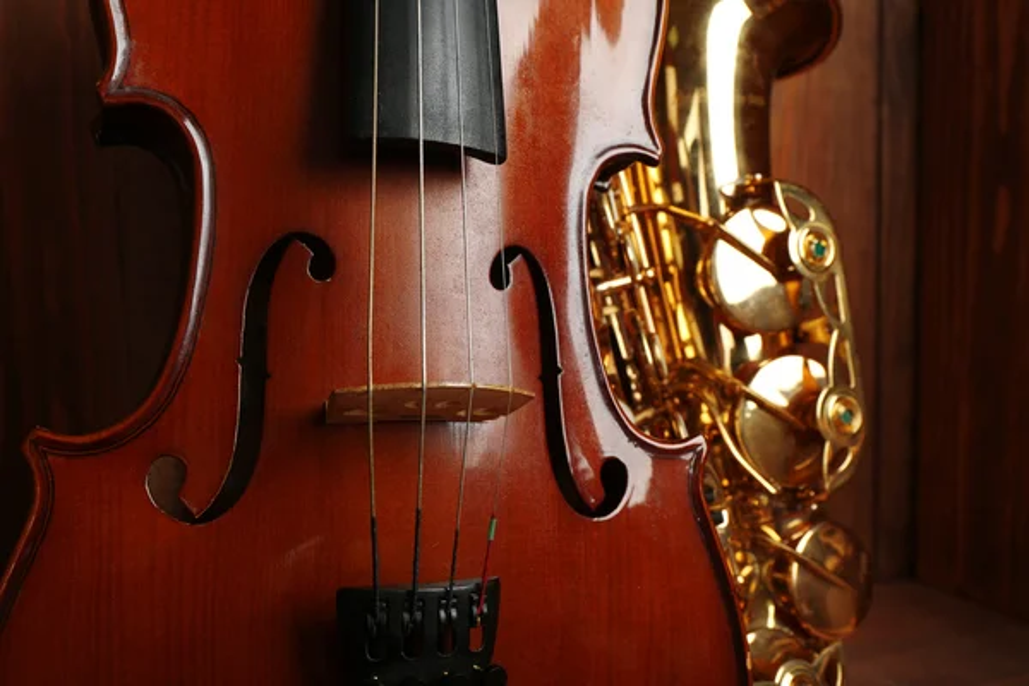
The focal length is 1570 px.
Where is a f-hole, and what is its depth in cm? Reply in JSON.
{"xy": [249, 393], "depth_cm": 31.8}
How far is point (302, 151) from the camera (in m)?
0.330
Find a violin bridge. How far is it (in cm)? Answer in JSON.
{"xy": [434, 403], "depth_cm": 31.7}
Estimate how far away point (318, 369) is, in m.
0.321
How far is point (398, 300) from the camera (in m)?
0.328
